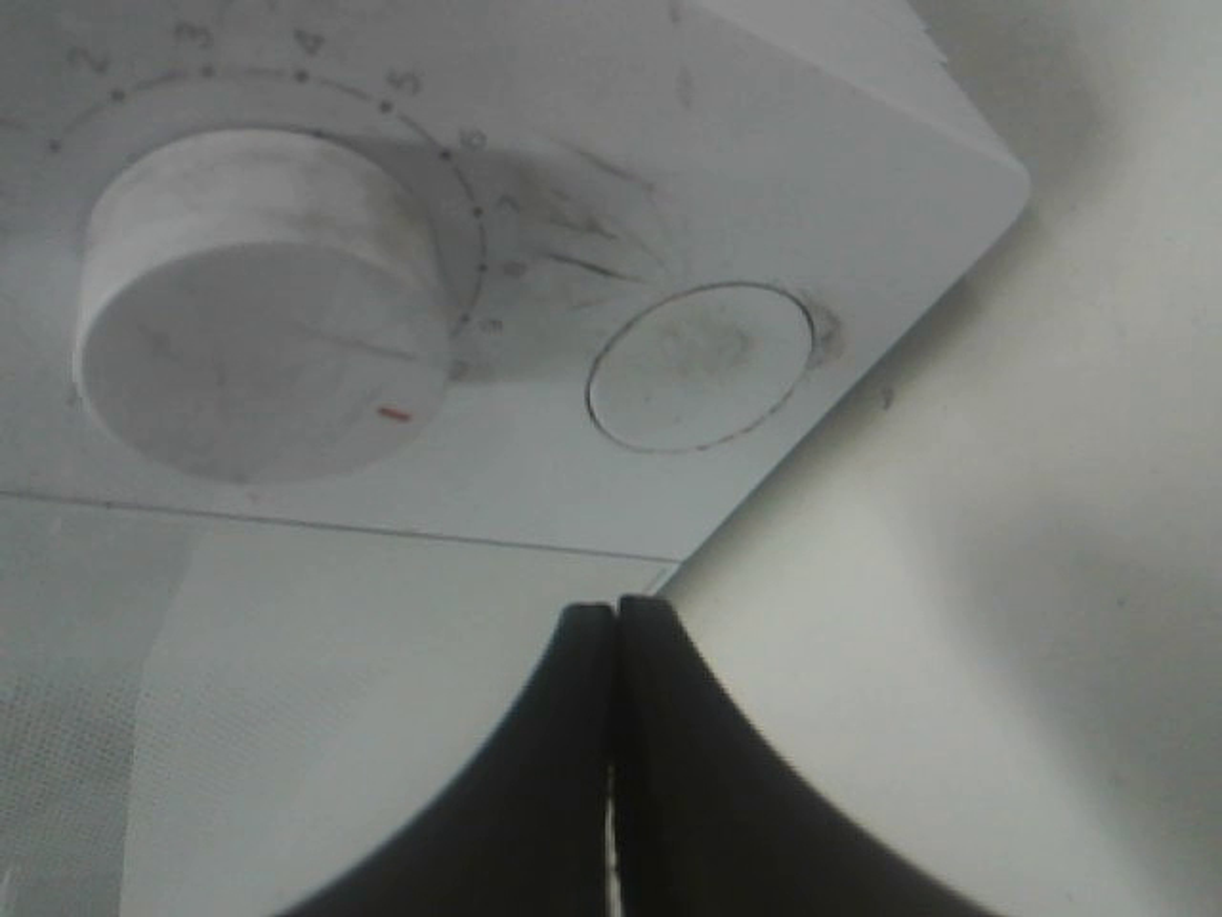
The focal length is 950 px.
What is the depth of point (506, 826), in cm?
7.0
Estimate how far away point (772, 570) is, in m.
0.19
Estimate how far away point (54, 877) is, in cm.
21.8
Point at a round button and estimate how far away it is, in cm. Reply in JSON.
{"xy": [701, 367], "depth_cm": 14.4}
